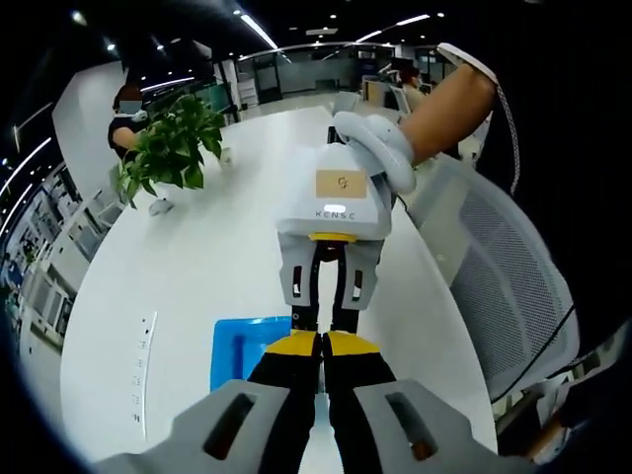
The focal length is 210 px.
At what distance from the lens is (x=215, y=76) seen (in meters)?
3.538

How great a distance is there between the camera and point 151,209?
577 mm

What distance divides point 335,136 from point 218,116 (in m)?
0.584

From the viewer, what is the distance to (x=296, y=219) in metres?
0.104

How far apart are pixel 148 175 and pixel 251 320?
1.650 ft

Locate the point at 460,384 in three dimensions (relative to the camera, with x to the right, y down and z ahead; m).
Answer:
(0.199, 0.208, 0.188)

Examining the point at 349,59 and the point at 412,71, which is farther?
the point at 349,59

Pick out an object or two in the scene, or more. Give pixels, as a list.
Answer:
- mesh chair (495,267)

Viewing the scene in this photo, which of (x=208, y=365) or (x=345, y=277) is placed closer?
(x=345, y=277)

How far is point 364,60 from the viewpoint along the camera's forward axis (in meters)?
4.246

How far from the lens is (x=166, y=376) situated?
22.5cm

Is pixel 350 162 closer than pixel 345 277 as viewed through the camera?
Yes

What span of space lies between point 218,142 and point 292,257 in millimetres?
560

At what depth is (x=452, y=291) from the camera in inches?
14.44

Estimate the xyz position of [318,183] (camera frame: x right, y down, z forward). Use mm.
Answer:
(-1, -28, 104)

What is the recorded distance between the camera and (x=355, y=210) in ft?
0.334

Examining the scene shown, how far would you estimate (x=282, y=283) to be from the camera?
17.0 centimetres

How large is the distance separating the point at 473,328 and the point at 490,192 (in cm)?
25.0
